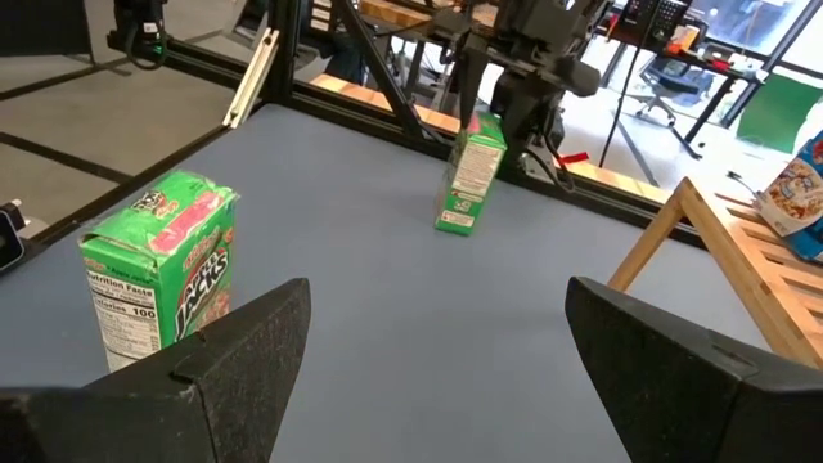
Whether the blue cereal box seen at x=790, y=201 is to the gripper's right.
Yes
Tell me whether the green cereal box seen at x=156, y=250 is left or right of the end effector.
left
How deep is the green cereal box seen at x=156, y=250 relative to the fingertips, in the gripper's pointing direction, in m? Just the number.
0.091
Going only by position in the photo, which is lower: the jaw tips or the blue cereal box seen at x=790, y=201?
The jaw tips
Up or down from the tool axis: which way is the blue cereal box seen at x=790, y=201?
down
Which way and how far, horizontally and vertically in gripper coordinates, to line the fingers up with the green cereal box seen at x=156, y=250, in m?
0.134 to the left / 0.025 down
